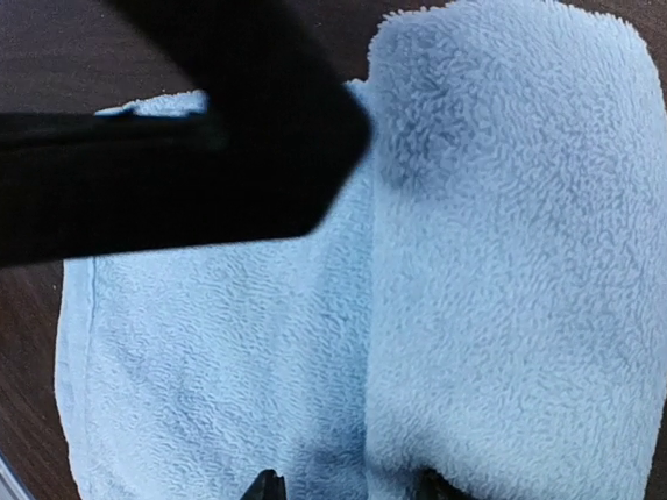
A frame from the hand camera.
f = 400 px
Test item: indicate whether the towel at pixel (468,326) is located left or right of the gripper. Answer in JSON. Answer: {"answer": "right"}
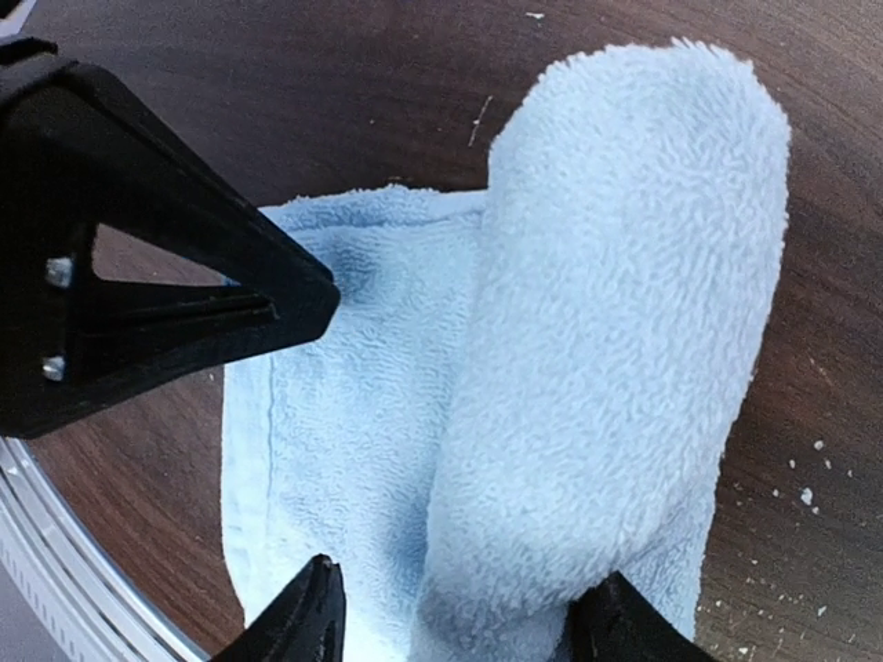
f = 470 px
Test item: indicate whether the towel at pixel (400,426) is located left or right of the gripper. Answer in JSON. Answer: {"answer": "left"}
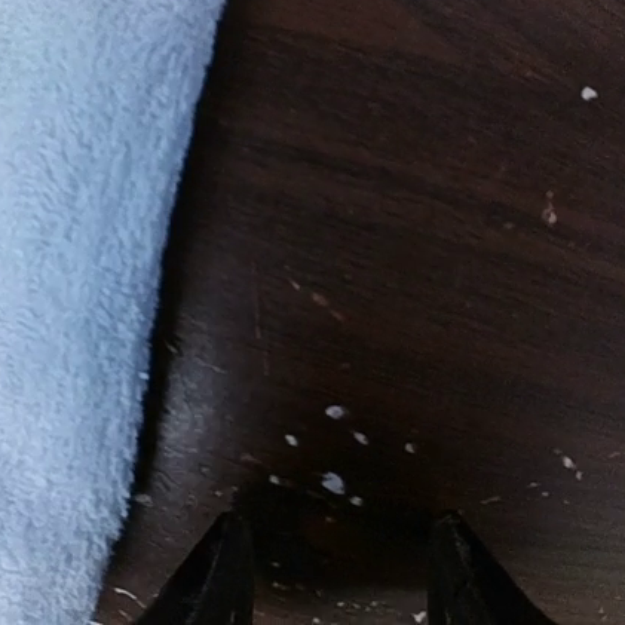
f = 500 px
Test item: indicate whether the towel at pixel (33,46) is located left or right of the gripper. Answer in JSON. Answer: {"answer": "left"}
